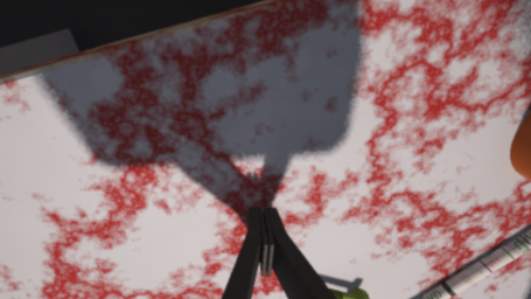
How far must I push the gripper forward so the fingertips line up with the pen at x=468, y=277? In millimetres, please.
9
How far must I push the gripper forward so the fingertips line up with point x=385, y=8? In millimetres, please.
10
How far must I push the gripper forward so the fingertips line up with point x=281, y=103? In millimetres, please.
7
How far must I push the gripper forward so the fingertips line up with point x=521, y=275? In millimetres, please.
18
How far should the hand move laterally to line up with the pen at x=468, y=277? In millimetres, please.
137 right
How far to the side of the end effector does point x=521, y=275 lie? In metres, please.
0.183 right
